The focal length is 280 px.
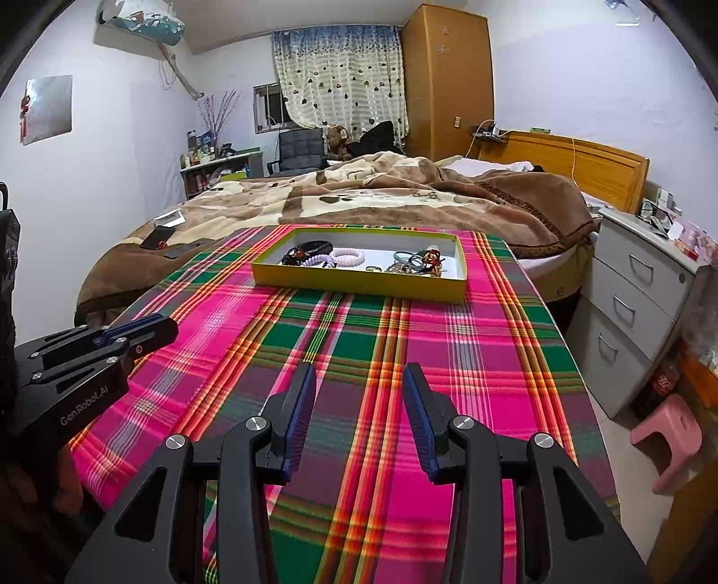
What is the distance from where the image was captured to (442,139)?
1810 millimetres

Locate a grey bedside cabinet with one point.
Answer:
[637, 288]

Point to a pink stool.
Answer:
[684, 442]

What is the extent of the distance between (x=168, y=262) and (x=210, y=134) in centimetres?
248.4

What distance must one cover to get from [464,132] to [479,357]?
218.5cm

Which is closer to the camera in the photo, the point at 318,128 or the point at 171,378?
the point at 171,378

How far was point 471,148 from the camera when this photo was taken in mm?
1795

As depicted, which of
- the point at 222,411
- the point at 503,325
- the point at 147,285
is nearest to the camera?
the point at 222,411

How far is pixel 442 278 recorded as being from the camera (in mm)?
301

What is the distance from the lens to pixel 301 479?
0.15m

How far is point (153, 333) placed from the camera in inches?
5.61

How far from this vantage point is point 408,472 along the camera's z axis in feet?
0.50

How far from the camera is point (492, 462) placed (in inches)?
2.30

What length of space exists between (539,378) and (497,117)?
2.29m

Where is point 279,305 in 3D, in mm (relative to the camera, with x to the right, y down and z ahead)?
(-94, 5, 327)

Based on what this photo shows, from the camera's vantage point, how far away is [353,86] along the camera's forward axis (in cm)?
214.6

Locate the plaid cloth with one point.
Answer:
(382, 351)

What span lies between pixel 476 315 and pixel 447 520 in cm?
22.1

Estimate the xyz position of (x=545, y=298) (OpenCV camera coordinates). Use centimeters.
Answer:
(61.2, -1.0, 74.8)

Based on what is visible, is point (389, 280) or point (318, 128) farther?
point (318, 128)
